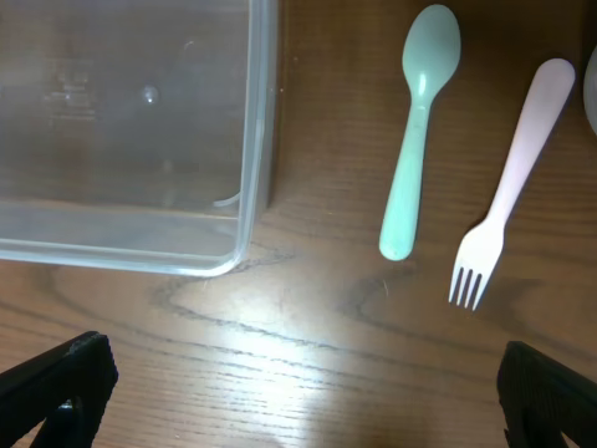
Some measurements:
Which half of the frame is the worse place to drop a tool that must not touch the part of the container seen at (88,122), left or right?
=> left
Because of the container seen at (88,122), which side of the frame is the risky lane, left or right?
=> left
